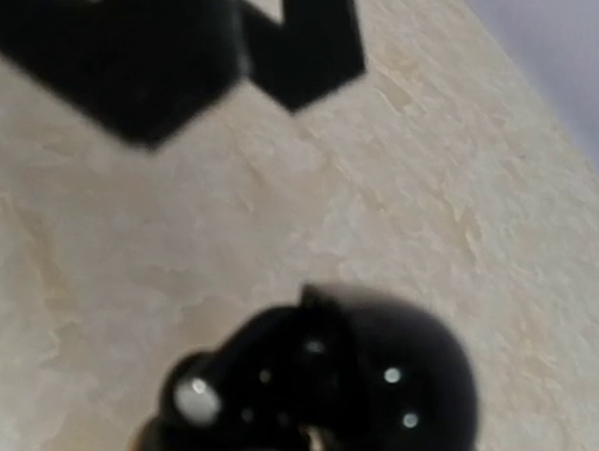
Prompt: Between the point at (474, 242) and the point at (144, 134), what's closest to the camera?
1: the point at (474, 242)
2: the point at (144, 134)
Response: 2

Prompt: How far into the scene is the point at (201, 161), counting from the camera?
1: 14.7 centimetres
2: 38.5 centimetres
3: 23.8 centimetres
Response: 2

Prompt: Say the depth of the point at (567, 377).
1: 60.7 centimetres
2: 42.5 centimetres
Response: 2

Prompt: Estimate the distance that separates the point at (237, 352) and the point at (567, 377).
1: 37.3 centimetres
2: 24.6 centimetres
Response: 1

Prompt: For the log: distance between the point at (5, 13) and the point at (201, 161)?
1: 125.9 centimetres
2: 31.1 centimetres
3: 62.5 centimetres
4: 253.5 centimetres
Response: 2

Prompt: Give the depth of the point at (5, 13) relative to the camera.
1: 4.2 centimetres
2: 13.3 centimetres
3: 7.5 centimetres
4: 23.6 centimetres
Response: 3

